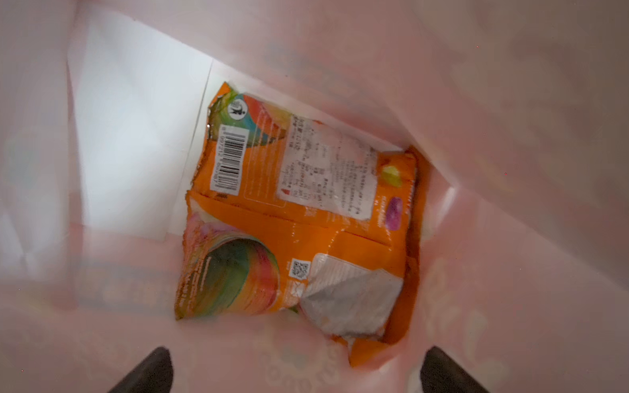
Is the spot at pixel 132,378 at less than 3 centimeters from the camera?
no

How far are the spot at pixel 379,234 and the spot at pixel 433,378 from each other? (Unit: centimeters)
12 centimeters

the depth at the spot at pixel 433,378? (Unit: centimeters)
9 centimeters

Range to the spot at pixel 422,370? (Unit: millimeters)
97 millimeters

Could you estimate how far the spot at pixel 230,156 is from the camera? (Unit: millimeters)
175 millimeters

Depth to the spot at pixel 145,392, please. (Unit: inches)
3 inches

